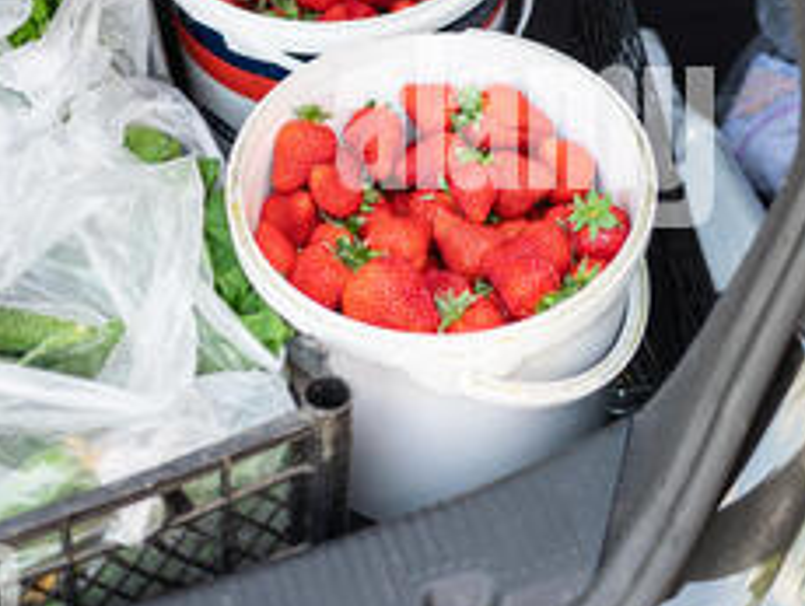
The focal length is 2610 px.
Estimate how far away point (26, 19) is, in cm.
155.0
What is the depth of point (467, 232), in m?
1.501
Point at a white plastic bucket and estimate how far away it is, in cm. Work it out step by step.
Position in the image: (449, 355)
Edge pixels: (411, 499), (484, 33)
Apparent size = √((484 - 411)² + (499 - 33)²) = 472 px
True size ≈ 26.6 cm
Distance = focal length · true size / apparent size = 2610 · 26.6 / 472 = 147.1 cm
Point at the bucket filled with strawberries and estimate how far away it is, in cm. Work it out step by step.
Position in the image: (449, 246)
Edge pixels: (404, 36), (502, 471)
Apparent size = √((502 - 404)² + (471 - 36)²) = 446 px
True size ≈ 25.6 cm
Distance = focal length · true size / apparent size = 2610 · 25.6 / 446 = 149.8 cm
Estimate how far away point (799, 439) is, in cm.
123.0
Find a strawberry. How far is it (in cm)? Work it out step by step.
Position in the image: (390, 295)
Edge pixels: (351, 281), (439, 320)
Apparent size = √((439 - 351)² + (320 - 281)²) = 96 px
True size ≈ 5.3 cm
Distance = focal length · true size / apparent size = 2610 · 5.3 / 96 = 144.1 cm
